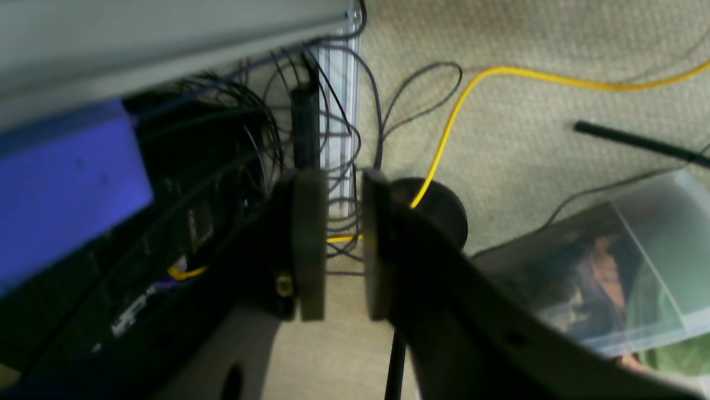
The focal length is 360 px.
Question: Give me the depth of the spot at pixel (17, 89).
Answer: 11.5 cm

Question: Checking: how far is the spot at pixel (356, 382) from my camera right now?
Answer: 107.6 cm

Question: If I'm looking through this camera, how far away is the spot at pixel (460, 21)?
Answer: 54.8 cm

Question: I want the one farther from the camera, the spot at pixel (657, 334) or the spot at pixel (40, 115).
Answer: The spot at pixel (657, 334)

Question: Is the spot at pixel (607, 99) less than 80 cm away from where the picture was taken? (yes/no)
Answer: Yes

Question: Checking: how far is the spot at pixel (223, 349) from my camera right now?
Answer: 6.2 cm

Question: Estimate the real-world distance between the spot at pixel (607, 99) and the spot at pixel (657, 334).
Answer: 34.0 cm

